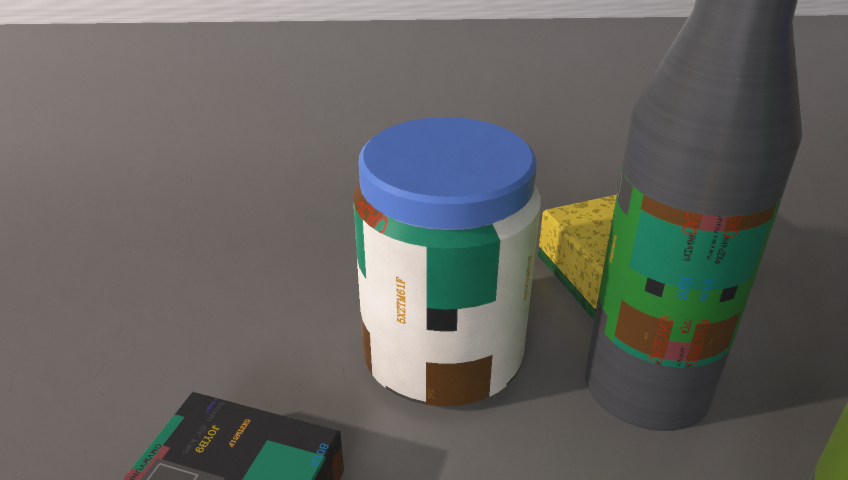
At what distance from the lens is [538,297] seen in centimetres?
39.5

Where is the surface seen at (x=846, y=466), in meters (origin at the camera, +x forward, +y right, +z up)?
(0.178, 0.107, -0.057)

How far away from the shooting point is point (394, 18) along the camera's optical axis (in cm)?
80.1

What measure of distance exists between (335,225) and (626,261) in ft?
0.72

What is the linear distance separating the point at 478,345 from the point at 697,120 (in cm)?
12.8

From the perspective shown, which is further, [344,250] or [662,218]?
[344,250]

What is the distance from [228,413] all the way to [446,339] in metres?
0.10

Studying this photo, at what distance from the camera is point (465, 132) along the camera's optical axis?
1.012ft

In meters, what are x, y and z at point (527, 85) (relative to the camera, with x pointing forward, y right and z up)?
(0.645, 0.095, 0.141)

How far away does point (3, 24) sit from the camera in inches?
31.02

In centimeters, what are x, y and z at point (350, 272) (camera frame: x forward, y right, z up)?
(41.4, -4.3, -1.9)

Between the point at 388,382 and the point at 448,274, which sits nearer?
the point at 448,274

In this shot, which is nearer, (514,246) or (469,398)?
(514,246)

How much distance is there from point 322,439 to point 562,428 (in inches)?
4.33

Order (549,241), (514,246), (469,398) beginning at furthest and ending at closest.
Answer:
(549,241) > (469,398) > (514,246)

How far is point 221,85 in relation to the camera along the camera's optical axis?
0.65m

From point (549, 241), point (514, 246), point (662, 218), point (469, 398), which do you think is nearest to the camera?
point (662, 218)

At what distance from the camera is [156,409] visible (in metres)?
0.33

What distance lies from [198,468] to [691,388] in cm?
20.5

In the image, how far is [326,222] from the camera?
1.501ft

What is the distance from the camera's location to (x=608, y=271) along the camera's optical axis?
30.0cm

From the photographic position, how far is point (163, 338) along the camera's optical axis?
1.205ft

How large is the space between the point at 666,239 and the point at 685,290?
2.3cm
